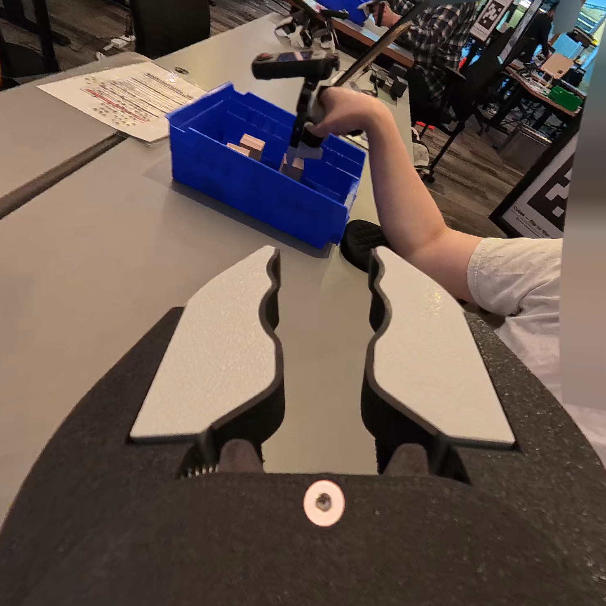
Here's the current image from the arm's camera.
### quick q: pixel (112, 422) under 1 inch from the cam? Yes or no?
no

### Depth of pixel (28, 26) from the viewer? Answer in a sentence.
Seen from the camera, pixel (28, 26) lies at a depth of 74.8 inches.

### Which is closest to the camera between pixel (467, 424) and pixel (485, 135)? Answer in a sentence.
Between pixel (485, 135) and pixel (467, 424), the nearer to the camera turns out to be pixel (467, 424).

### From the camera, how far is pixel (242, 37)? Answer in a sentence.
The estimated depth of pixel (242, 37) from the camera is 44.8 inches.

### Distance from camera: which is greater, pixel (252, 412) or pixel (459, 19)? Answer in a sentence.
Of the pair pixel (252, 412) and pixel (459, 19), the one farther out is pixel (459, 19).

